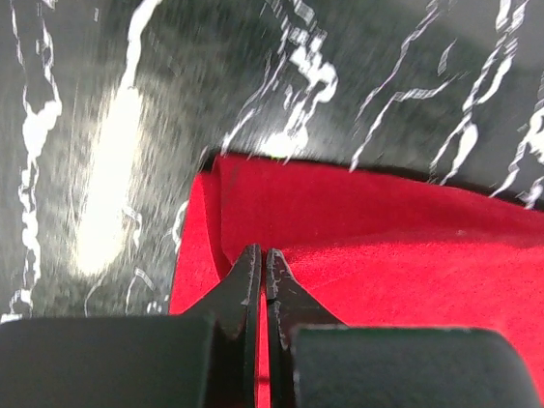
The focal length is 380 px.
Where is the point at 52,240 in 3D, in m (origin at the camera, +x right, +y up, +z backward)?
(-0.121, -0.020, -0.206)

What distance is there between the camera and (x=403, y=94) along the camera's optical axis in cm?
21.5

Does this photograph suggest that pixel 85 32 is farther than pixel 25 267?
No

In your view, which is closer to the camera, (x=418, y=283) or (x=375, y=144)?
(x=375, y=144)

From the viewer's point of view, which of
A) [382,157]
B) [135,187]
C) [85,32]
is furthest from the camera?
[382,157]

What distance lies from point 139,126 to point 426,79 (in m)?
0.161

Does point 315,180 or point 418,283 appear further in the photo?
point 418,283

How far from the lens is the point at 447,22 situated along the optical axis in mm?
207

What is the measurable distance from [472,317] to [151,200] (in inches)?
9.20

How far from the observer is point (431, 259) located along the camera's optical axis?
0.235 meters

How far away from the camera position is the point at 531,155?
0.244 m

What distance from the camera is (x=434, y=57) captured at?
0.212 metres

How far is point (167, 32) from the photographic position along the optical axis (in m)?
0.183

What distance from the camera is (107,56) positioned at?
0.182 metres

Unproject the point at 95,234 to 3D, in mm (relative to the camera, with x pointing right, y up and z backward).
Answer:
(-99, -17, -209)

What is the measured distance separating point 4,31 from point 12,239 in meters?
0.104

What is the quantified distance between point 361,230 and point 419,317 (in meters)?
0.093

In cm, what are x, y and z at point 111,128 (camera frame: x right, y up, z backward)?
(-8.2, 3.9, -19.3)

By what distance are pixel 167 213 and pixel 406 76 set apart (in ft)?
0.508

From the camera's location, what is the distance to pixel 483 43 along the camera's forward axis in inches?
8.42

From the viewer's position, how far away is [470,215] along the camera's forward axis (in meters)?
0.229

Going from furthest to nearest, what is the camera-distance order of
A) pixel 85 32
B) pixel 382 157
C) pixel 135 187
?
pixel 382 157, pixel 135 187, pixel 85 32
